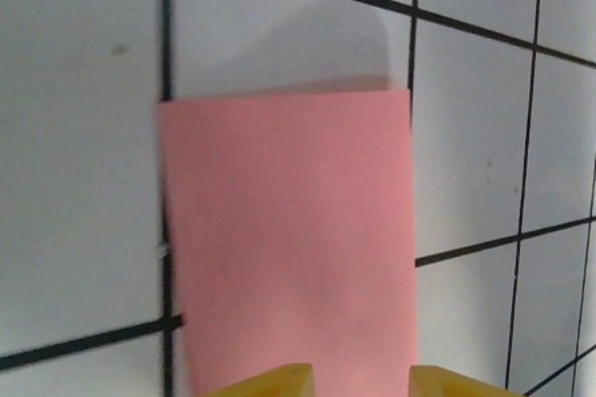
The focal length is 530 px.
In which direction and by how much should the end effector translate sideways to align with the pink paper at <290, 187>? 2.1 centimeters left.
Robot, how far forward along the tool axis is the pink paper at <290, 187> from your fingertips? Approx. 8.4 centimeters.
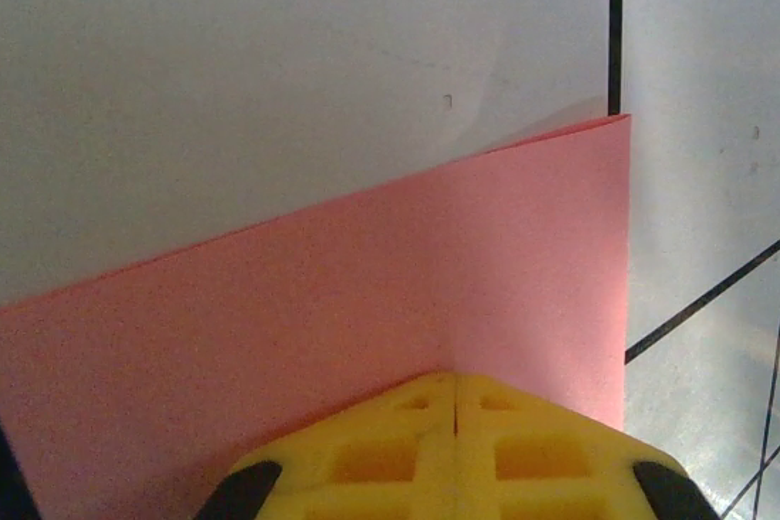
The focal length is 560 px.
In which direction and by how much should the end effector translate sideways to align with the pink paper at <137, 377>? 3.5 centimeters left.
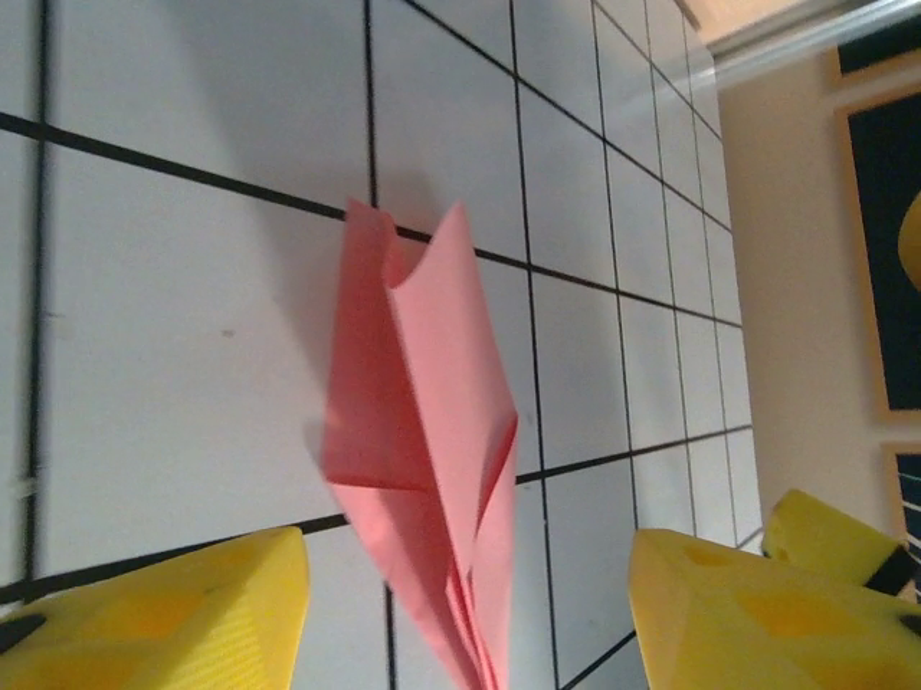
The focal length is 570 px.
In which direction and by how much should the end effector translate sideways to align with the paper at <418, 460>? 1.7 centimeters left.
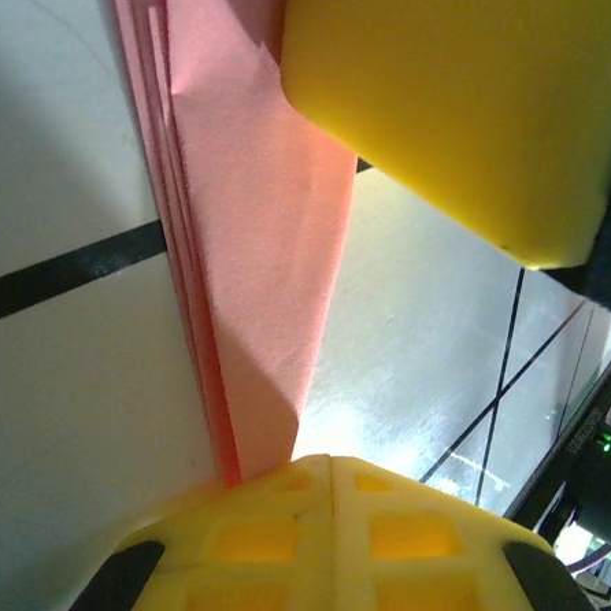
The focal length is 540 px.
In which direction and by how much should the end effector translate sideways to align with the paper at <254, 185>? 0.9 centimeters left.
